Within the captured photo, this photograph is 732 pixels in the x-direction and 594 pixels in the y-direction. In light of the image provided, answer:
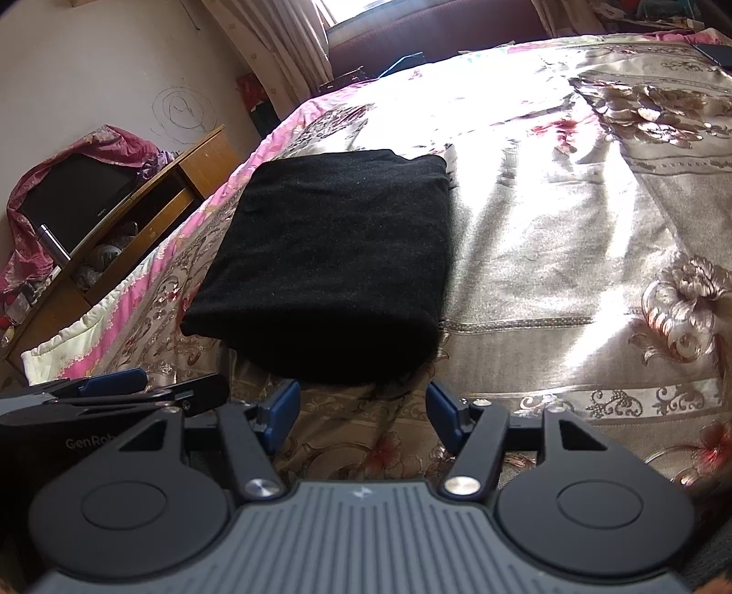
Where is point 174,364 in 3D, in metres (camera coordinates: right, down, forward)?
(-0.206, 0.064, 0.335)

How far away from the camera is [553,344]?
15.9 cm

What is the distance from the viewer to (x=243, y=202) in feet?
1.05

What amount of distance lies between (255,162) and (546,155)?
830 millimetres

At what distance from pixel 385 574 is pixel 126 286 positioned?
0.76 m

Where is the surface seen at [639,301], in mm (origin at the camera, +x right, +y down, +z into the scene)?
(153, -3, 141)

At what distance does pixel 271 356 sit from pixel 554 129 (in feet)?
1.19

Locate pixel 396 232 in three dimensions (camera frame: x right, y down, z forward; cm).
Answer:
(2.5, -5.0, 22.9)

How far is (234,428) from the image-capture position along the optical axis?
78 millimetres

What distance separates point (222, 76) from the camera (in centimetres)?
187.3

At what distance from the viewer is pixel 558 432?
0.07 meters

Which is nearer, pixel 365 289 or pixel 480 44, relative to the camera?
pixel 365 289

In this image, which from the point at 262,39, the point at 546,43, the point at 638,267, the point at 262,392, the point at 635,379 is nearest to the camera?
the point at 635,379

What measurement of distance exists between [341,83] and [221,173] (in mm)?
936

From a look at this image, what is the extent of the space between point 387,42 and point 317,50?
1.493 ft

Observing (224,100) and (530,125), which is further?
(224,100)

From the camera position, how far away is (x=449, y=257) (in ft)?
0.74

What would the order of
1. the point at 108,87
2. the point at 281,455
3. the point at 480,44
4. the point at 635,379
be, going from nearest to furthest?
the point at 635,379 < the point at 281,455 < the point at 108,87 < the point at 480,44

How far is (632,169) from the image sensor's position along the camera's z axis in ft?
0.65

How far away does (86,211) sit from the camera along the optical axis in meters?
1.09

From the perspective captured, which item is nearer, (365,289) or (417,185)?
(365,289)

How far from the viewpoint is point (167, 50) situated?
1.46 m

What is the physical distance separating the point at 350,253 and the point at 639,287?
186mm
